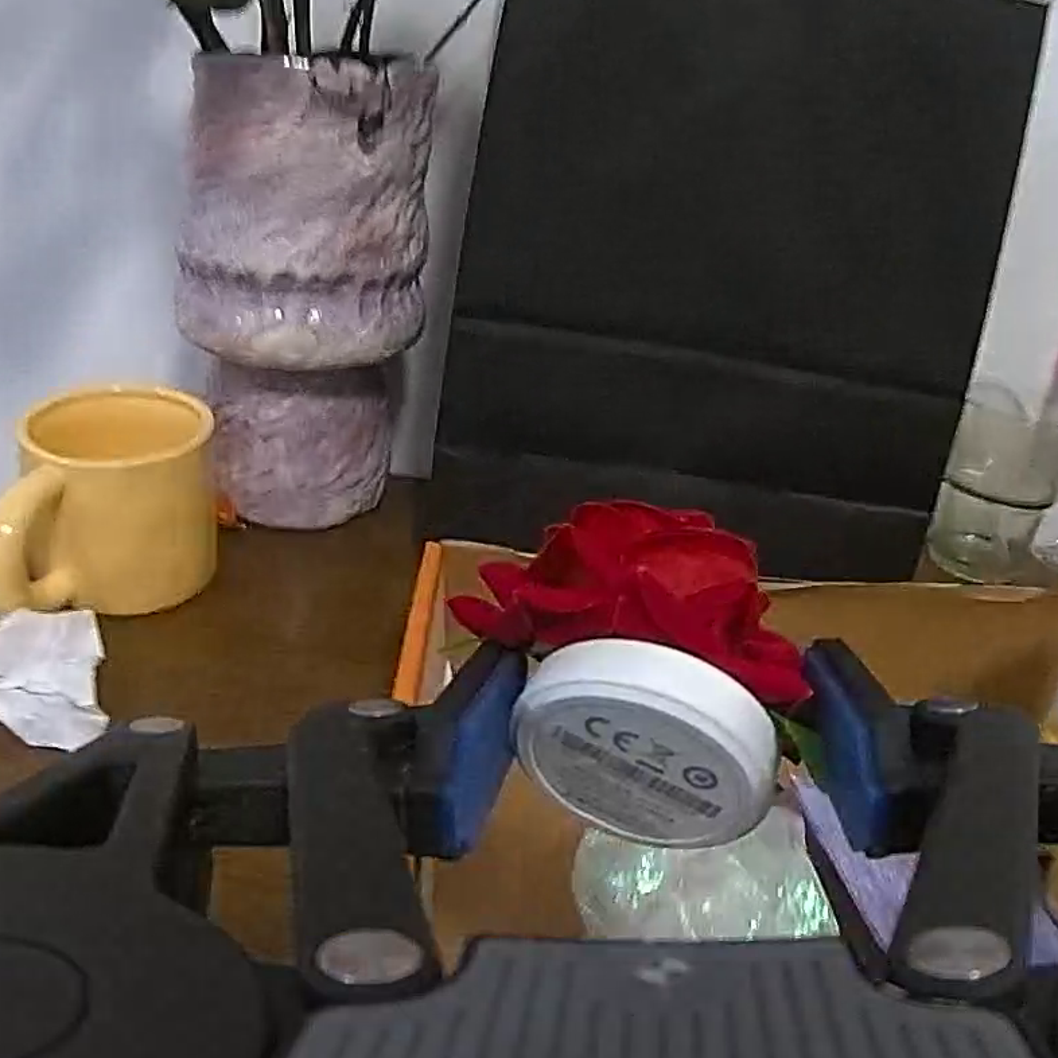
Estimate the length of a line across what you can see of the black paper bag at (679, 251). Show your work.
Real size ~ 25.2 cm
Endpoints: (469, 212), (985, 310)
Size in pixels = sqrt((985 - 469)**2 + (310 - 212)**2) = 525 px
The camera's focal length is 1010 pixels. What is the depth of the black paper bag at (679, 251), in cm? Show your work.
Depth = focal length * real size / size in pixels = 1010 * 25.2 / 525 = 48.5 cm
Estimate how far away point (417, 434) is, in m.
0.592
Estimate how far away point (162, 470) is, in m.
0.396
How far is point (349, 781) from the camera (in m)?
0.085
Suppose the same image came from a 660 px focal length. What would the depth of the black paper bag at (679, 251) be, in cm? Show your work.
Depth = focal length * real size / size in pixels = 660 * 25.2 / 525 = 31.7 cm
